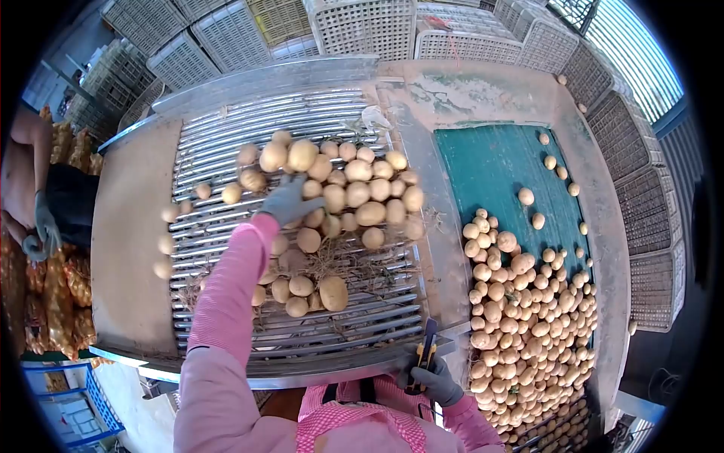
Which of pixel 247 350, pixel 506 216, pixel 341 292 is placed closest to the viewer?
pixel 247 350

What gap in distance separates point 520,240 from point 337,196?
0.655m

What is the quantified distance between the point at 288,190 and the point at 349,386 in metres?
0.451

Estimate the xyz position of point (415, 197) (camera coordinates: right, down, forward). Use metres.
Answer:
(0.144, -0.079, 0.524)

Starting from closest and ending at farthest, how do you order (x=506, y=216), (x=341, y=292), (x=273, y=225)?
(x=273, y=225) < (x=341, y=292) < (x=506, y=216)

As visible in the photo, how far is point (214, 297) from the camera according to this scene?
0.867 feet

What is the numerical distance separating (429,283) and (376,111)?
0.493 m

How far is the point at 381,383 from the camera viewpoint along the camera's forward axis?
0.467m

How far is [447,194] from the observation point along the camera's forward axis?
697 millimetres

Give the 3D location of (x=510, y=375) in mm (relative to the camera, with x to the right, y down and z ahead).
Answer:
(531, 487, 544)

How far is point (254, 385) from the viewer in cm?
34.1

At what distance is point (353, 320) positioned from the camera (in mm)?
504

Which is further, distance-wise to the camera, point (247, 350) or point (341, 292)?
point (341, 292)

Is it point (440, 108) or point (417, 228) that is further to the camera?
point (440, 108)

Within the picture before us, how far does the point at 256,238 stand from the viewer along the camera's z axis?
14.32 inches

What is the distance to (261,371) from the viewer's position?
416mm

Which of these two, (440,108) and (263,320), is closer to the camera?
(263,320)

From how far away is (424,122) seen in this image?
0.745m

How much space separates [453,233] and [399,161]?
289mm

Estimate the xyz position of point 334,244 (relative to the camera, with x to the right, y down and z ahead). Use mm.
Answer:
(-43, 29, 525)

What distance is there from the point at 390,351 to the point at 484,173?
2.203 feet

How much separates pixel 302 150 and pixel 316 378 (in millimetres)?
471

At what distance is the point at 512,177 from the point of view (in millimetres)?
714
